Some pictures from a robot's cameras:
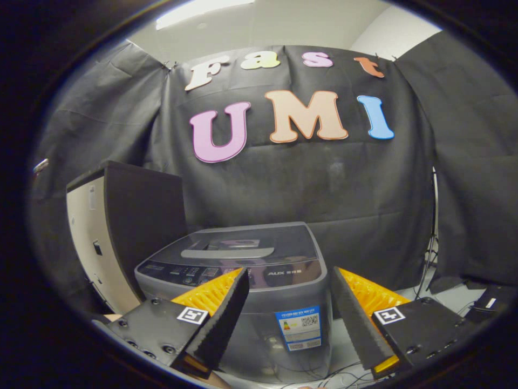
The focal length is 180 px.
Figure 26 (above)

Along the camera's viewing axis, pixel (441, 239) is 54.2 centimeters out.
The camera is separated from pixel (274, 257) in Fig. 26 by 30.9 centimeters.
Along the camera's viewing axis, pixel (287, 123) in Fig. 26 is 63.8 centimeters out.
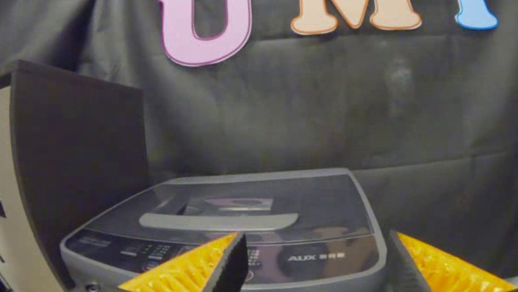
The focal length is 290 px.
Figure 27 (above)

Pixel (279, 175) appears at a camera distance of 53.8 centimeters.
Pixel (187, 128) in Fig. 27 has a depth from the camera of 73.8 centimeters.
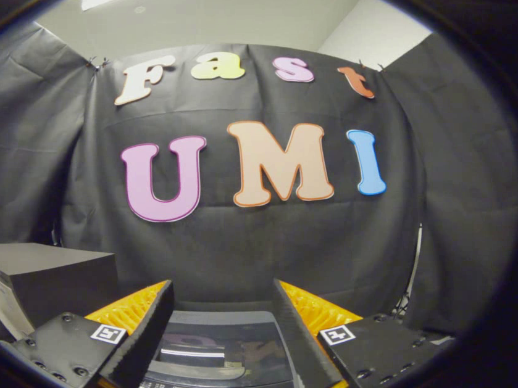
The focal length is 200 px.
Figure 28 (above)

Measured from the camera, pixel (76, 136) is 53.3 centimeters away.
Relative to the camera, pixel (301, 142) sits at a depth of 61.9 centimeters.
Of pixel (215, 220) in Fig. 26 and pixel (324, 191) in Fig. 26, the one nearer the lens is pixel (324, 191) in Fig. 26.
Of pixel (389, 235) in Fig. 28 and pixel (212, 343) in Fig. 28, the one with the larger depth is pixel (389, 235) in Fig. 28.
